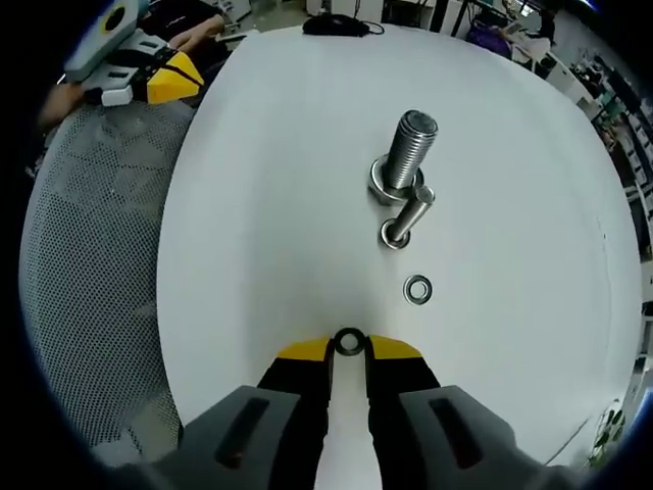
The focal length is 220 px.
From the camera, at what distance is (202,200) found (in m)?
0.15

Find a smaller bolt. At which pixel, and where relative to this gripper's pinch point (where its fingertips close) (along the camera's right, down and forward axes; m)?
(404, 216), offset (0.021, -0.068, -0.023)

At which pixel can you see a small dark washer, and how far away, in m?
(350,341), 0.124 m

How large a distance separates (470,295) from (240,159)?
21.0cm

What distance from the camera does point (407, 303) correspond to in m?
0.13

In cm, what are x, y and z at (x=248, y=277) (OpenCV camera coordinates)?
(-6.1, 2.3, 13.4)

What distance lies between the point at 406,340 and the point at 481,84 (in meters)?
0.36

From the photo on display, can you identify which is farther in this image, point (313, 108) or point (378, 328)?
point (313, 108)

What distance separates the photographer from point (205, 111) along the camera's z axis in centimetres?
18.2

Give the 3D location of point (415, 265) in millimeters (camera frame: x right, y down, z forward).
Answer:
(50, 16, 136)

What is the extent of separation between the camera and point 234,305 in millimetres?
129

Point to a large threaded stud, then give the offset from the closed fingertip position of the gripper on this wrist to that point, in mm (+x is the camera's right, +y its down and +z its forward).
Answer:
(410, 151), offset (25, -101, -30)

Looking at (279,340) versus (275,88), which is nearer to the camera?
(279,340)

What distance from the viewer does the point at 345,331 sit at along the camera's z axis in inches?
4.94

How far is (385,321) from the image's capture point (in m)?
0.13

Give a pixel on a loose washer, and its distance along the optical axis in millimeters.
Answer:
[417,289], 132 millimeters

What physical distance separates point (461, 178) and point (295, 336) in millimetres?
175

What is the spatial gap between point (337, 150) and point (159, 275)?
182 mm

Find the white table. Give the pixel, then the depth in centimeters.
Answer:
(265,204), 14.8 centimeters

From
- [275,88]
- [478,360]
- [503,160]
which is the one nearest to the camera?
[478,360]

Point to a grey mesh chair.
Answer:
[92,255]

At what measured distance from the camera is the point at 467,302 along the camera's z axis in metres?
0.13

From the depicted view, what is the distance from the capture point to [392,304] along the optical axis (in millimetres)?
130
